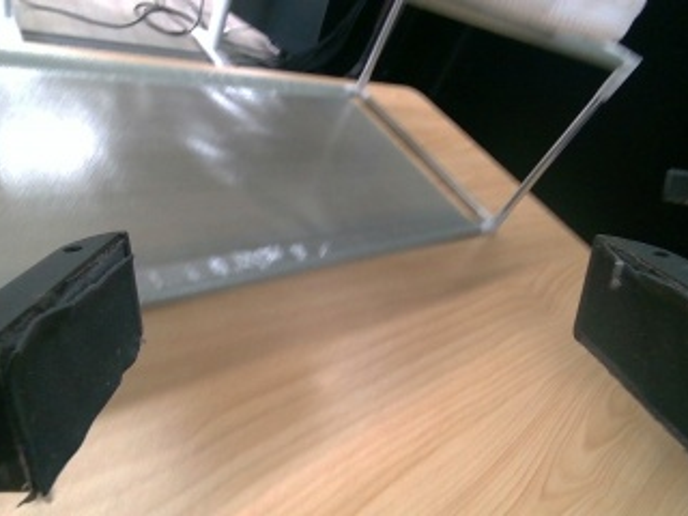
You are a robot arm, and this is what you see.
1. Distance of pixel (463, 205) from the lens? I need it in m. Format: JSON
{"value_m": 0.524}
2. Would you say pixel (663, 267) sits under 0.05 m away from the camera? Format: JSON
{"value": false}
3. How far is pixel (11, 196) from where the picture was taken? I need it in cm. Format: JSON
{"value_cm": 26.4}
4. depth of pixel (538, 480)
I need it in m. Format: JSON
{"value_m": 0.294}
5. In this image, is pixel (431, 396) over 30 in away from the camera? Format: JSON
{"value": false}
